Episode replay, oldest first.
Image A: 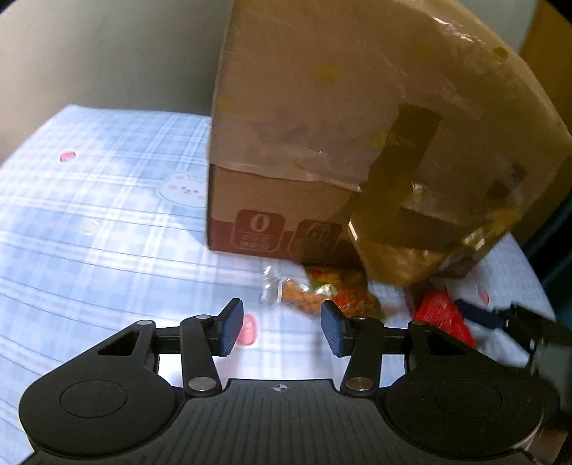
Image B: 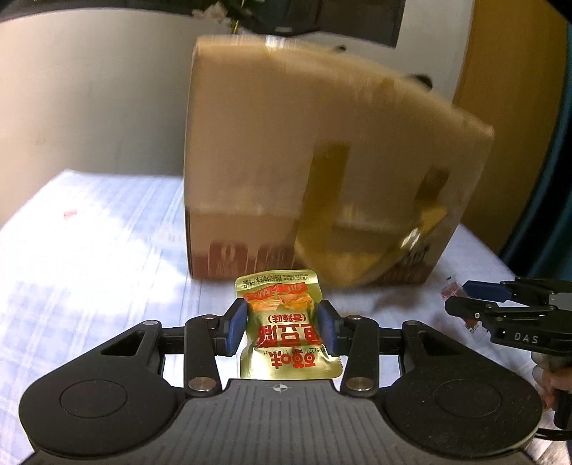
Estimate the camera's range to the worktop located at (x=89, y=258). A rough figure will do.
27 cm

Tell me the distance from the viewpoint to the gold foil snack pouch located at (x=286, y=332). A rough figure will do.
14 cm

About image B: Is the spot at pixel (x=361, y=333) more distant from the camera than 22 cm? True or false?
False

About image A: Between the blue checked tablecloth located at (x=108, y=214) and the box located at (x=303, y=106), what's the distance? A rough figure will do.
23 cm

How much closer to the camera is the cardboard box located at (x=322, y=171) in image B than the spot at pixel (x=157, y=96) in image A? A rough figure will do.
78 cm

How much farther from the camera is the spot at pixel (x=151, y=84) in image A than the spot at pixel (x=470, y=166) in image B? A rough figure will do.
70 cm

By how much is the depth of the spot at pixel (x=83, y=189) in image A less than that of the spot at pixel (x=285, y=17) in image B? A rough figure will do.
93 cm

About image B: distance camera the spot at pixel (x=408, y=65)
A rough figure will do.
94 cm

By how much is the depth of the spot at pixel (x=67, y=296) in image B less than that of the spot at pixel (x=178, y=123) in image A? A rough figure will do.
17 cm

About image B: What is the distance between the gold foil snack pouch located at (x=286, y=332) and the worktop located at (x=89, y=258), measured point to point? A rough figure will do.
28 cm

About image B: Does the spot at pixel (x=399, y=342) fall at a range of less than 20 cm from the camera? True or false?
True

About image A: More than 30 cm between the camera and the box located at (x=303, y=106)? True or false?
False

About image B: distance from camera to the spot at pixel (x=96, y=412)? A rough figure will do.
4 cm

